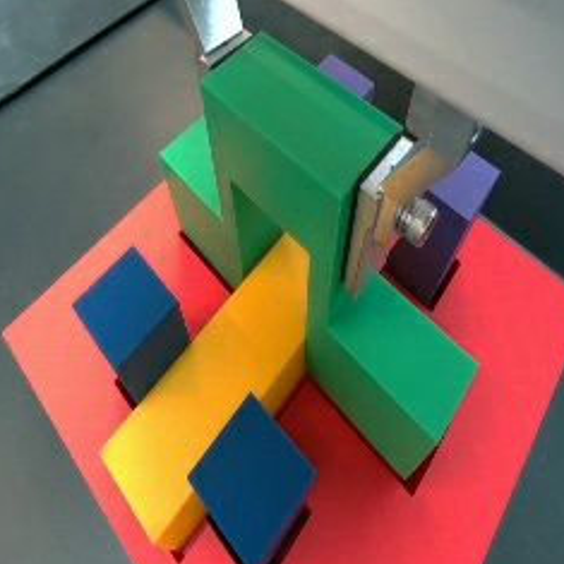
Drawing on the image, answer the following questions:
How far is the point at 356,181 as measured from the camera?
10.6cm

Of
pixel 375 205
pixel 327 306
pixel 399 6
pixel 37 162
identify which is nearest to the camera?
pixel 399 6

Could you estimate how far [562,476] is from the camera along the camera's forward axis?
223mm

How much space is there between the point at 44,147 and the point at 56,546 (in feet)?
0.815

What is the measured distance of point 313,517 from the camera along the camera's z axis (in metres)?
0.162

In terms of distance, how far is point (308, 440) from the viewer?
176 millimetres

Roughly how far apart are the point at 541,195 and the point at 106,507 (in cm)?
30.5

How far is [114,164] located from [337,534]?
0.913ft

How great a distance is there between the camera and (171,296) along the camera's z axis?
143 millimetres

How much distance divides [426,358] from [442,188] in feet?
0.202

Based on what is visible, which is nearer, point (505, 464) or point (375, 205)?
point (375, 205)

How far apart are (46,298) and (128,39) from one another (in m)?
0.270

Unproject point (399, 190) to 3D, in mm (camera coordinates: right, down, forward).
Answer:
(32, -18, 102)

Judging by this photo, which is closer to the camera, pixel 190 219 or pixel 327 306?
pixel 327 306

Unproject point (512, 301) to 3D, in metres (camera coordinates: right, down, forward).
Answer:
(0.127, 0.008, 0.207)

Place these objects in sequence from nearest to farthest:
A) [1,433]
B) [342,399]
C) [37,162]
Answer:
1. [342,399]
2. [1,433]
3. [37,162]

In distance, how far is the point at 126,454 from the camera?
0.469 ft

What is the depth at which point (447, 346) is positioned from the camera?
0.143m

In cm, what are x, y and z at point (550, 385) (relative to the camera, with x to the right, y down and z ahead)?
(13.4, 3.9, 18.7)

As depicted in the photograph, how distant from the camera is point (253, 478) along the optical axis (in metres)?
0.116

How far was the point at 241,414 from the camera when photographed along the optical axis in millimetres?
123

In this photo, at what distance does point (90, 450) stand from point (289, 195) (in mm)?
133

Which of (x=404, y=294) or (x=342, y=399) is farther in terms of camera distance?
(x=404, y=294)
